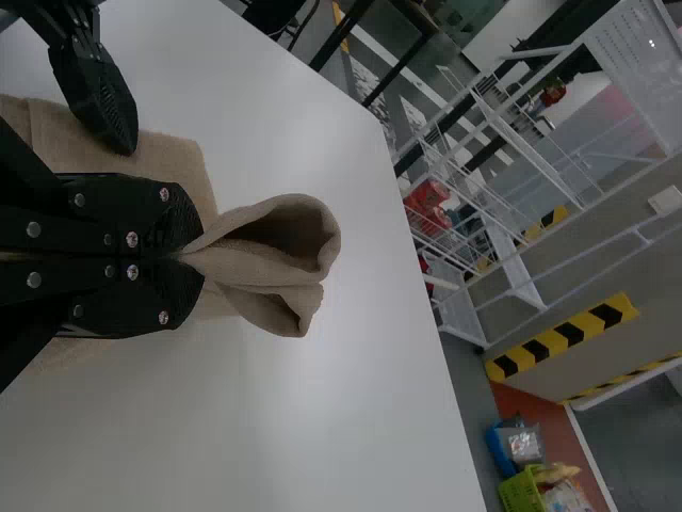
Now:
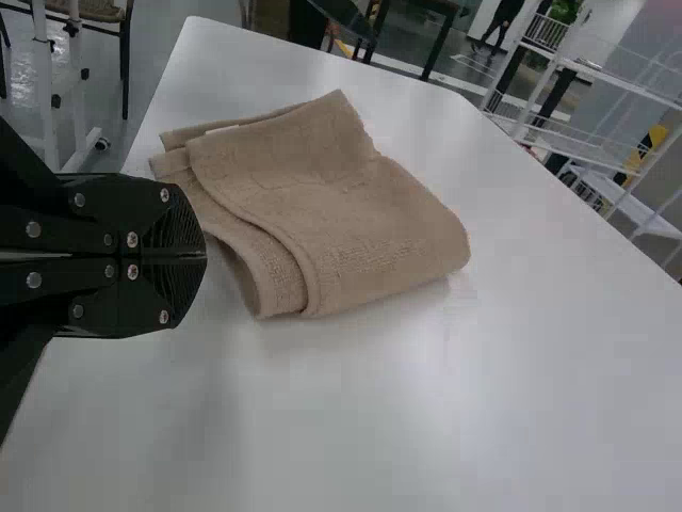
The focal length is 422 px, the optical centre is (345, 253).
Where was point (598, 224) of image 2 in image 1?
[412, 291]
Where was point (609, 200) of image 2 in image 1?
[498, 257]
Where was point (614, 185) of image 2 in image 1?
[511, 243]
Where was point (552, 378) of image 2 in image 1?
[247, 421]
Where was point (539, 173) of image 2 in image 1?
[394, 227]
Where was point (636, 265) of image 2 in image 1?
[417, 338]
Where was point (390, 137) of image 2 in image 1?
[264, 148]
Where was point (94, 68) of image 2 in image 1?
out of view
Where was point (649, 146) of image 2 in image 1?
[547, 223]
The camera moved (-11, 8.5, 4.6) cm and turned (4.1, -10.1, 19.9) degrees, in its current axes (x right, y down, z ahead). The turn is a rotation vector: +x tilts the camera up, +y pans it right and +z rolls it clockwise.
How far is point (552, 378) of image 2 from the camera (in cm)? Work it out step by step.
In image 1: (247, 421)
Lens distortion: small
Without the rotation = (247, 421) rotated by (-4.1, 10.1, -19.9) degrees = (389, 465)
Shift in x = 389 - 552 = -163 px
Pixels from centre = 389 - 345 = 44 px
Depth = (focal length × move right - pixels from centre × move ahead) / shift = (422 × (-11) - 44 × 4.6) / (-163) = (-4642 - 202.4) / (-163) = -4844.4 / (-163) = 29.7 cm
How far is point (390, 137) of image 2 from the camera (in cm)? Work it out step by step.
In image 1: (264, 148)
Lens distortion: small
Without the rotation = (264, 148) rotated by (-4.1, 10.1, -19.9) degrees = (314, 201)
Shift in x = 314 - 390 = -76 px
Pixels from centre = 314 - 345 = -31 px
Depth = (focal length × move right - pixels from centre × move ahead) / shift = (422 × (-11) - (-31) × 4.6) / (-76) = (-4642 - (-142.6)) / (-76) = -4499.4 / (-76) = 59.2 cm
